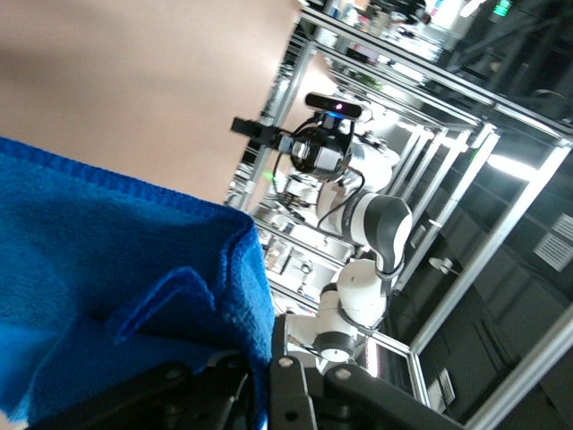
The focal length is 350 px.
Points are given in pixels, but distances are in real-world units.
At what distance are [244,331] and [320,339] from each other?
57.1cm

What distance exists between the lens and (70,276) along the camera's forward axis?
0.486 feet

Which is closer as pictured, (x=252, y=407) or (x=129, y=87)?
(x=252, y=407)

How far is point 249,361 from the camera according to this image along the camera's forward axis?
0.384 ft

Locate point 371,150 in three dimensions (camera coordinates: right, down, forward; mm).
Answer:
(142, -118, 601)

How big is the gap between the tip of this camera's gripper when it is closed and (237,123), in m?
0.406

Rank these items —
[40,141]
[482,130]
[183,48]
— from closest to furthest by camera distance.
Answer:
[40,141] < [183,48] < [482,130]

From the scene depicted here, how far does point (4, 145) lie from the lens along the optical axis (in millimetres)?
135

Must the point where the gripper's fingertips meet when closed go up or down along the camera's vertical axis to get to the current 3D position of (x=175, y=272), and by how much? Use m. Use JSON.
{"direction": "up", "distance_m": 0.042}

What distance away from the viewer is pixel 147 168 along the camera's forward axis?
81.2cm

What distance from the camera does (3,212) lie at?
139mm

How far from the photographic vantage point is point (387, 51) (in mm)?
1425

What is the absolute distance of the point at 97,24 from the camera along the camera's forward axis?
19.13 inches

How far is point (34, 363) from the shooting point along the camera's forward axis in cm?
15.6

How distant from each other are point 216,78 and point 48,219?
2.949 feet

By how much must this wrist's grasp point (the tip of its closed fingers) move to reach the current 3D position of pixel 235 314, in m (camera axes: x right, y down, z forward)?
(-0.008, -0.029, -0.043)

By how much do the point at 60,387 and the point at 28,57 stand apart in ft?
1.467

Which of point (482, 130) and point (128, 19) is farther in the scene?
point (482, 130)

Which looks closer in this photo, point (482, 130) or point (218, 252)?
point (218, 252)

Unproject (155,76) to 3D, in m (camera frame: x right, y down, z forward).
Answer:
(-0.262, -0.278, 0.674)

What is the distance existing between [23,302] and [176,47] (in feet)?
2.224

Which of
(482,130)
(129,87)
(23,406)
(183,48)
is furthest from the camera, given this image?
(482,130)

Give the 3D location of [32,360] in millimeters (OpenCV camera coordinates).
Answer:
(-116, 64, 155)

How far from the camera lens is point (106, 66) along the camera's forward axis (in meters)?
0.539

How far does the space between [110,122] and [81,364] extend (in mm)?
578

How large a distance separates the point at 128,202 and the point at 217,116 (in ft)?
3.297

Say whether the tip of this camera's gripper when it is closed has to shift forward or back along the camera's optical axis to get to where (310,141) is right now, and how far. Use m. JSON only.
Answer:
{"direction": "forward", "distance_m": 0.327}
